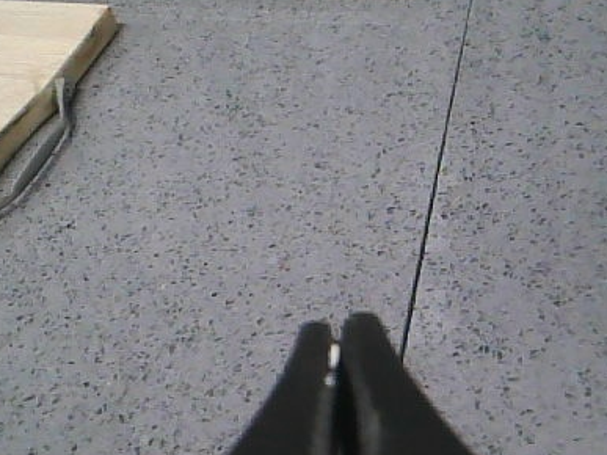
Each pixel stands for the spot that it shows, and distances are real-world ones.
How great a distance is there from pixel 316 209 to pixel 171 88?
12.8cm

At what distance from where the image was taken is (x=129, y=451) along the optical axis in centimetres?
28.8

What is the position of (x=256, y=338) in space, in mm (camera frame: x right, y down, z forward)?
(-18, 43, 309)

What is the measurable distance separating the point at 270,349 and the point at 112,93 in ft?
0.65

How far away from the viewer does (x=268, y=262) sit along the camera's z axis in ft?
1.09

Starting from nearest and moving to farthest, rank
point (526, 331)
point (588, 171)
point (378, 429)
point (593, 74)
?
point (378, 429) → point (526, 331) → point (588, 171) → point (593, 74)

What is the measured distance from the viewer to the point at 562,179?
0.33 m

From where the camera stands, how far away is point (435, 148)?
359mm

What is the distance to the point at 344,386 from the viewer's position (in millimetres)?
93

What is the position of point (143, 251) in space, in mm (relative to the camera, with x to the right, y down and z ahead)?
(-71, 10, 348)

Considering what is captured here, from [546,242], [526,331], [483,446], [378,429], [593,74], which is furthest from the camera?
[593,74]

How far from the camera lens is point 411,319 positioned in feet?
0.99

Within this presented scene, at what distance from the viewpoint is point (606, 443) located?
0.26 metres

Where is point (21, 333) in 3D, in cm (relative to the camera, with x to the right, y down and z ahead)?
(-11.6, 4.3, 33.1)

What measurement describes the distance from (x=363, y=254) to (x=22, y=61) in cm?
23.6

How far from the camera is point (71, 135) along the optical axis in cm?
41.0

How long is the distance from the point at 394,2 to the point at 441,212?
6.55 inches

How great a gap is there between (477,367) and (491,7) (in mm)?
229

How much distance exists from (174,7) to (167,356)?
254mm

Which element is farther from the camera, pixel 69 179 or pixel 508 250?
pixel 69 179

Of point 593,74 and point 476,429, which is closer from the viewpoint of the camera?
point 476,429

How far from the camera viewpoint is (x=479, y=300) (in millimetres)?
302

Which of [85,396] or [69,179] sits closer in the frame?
[85,396]
